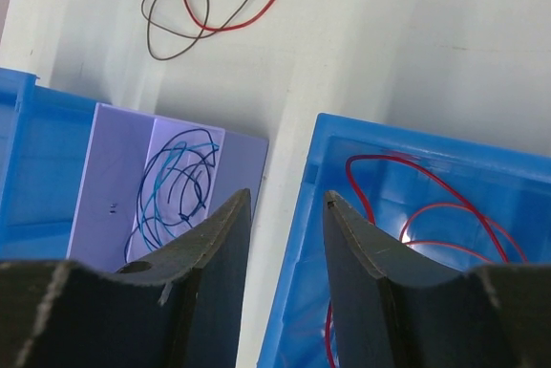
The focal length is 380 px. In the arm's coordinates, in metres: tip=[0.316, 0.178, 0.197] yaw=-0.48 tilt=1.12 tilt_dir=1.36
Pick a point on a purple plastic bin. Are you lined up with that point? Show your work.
Purple plastic bin: pixel (126, 138)
Going straight down, the gripper lands at: (392, 206)
Gap right in the picture ≈ -0.275 m
Gap up in the picture ≈ 0.078 m
Picture right, in the arm's axes = (cos(yaw), sin(yaw)) = (cos(-0.48), sin(-0.48)) = (0.887, -0.462)
Picture up, in the arm's axes = (-sin(yaw), cos(yaw)) = (0.462, 0.887)
Move = gap right × picture right + gap up × picture up = -0.275 × (0.887, -0.462) + 0.078 × (0.462, 0.887) = (-0.208, 0.196) m
New position = tip + move = (0.316, 0.178) + (-0.208, 0.196) = (0.108, 0.374) m
Distance to move = √((-0.208)² + 0.196²) = 0.286 m
Lined up (within 0.02 m)? 0.286 ≥ 0.02, so no
